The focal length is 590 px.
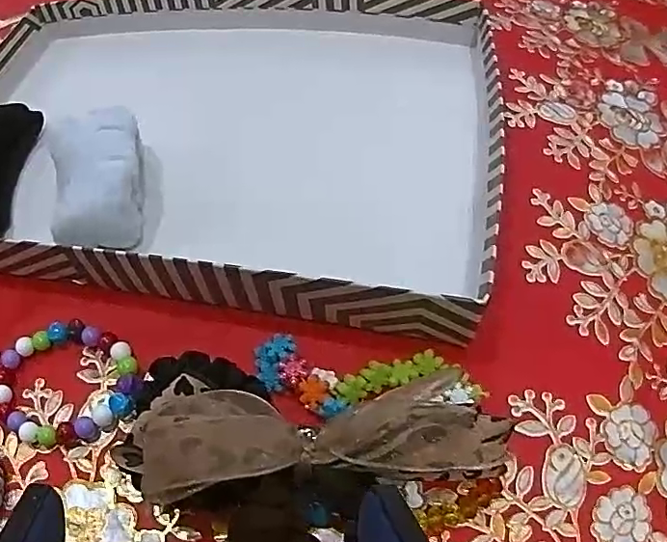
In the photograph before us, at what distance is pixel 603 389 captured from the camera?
23.8 centimetres

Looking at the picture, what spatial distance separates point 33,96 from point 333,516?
34.4 centimetres

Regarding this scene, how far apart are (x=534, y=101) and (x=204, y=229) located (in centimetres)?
21.6

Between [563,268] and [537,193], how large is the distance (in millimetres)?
47

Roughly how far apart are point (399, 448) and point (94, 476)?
0.419ft

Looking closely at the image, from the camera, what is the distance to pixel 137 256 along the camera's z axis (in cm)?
23.6

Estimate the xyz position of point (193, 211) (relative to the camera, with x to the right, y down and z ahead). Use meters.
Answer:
(-0.070, -0.031, 0.295)

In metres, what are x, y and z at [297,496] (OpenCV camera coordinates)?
(-0.011, 0.076, 0.192)

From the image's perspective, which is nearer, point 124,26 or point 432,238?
point 432,238

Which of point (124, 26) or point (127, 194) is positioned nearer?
point (127, 194)

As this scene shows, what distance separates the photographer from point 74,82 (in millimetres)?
374

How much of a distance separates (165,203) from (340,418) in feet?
0.533

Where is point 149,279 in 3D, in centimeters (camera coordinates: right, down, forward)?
(-7.9, 0.3, 25.0)

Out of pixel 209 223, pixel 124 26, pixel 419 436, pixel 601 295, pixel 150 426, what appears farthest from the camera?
pixel 124 26

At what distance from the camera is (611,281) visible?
0.269 m

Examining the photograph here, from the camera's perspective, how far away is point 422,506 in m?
0.212

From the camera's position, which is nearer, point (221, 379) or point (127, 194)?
point (221, 379)

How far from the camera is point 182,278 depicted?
24.4 centimetres

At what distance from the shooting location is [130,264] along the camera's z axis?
24.1 cm

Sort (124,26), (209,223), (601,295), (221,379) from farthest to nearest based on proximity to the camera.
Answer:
(124,26), (209,223), (601,295), (221,379)

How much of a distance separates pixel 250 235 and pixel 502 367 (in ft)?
0.433

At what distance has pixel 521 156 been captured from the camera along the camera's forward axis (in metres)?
0.317

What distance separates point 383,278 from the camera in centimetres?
26.8
